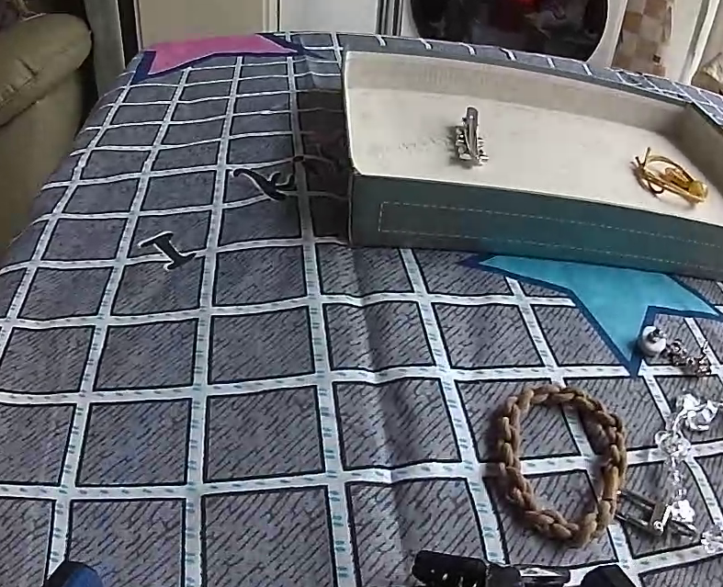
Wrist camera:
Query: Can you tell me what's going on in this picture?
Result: A few small accessories, including a braided brown loop and a strand of clear pieces, lie on a patterned cloth beside an open shallow box that holds a silver clip and a yellow band.
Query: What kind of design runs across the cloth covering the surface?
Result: It has a grid of white lines over dark grey squares, with colored stars and black letters.
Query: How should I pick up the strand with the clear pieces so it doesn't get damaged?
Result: Gently, without pulling or squeezing
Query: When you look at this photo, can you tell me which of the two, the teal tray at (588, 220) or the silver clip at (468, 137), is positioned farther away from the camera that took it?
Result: silver clip
